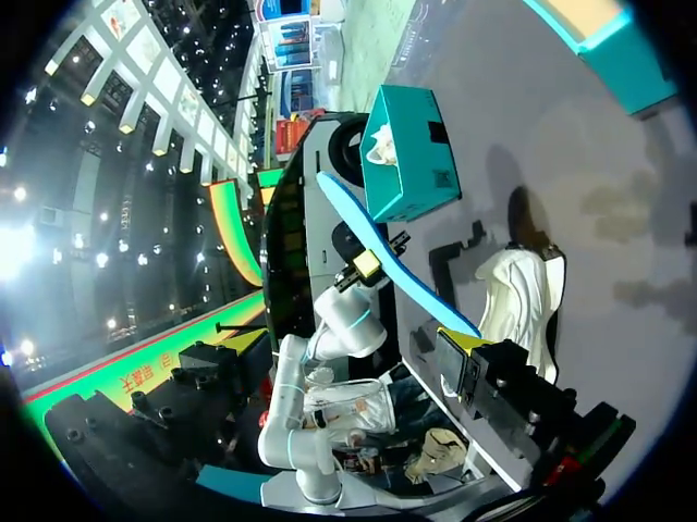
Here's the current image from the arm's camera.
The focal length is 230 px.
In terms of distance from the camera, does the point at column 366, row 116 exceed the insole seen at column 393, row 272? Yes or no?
Yes

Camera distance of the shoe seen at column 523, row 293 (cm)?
The camera is 21.1 centimetres from the shoe seen at column 523, row 293.

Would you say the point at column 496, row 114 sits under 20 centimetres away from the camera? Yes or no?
No

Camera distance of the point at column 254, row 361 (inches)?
3.4 inches or so.

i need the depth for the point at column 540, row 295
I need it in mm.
The camera is 208 millimetres from the point at column 540, row 295.

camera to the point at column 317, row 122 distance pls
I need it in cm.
The point at column 317, row 122 sits about 278.1 centimetres away.

